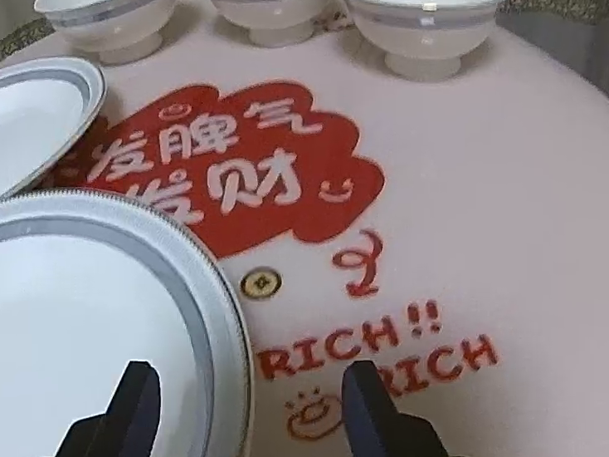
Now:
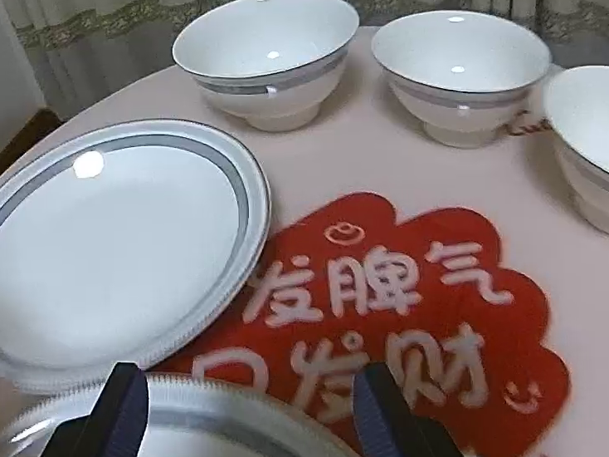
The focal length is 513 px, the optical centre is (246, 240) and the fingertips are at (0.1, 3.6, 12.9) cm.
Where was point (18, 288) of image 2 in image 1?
out of view
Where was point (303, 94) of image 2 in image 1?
[140, 20]
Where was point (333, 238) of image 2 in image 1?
[165, 116]
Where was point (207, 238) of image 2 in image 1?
[55, 129]
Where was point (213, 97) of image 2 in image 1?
[68, 39]
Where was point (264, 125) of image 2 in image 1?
[112, 58]
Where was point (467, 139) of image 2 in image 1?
[285, 36]
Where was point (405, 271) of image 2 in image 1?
[225, 125]
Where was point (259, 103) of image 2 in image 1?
[104, 33]
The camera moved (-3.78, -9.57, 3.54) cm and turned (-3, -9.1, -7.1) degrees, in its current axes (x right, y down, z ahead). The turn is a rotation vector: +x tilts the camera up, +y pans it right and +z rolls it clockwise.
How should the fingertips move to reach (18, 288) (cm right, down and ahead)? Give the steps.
In image 1: out of view, so can't triangulate
Estimated depth ~ 30.1 cm
Right of the camera ~ -14.4 cm
Down from the camera ~ 3.0 cm
Offset = (right, down, depth) - fingertips = (-14.4, 3.0, 30.1) - (0.1, 3.6, 12.9) = (-14.5, -0.6, 17.2) cm
Between the fingers? no
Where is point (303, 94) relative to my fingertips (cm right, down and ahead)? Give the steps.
In image 1: (140, 20)
Lens distortion: too large to triangulate
Estimated depth ~ 29.9 cm
Right of the camera ~ 3.4 cm
Down from the camera ~ -8.8 cm
Offset = (right, down, depth) - fingertips = (3.4, -8.8, 29.9) - (0.1, 3.6, 12.9) = (3.3, -12.4, 17.0) cm
Between the fingers? no
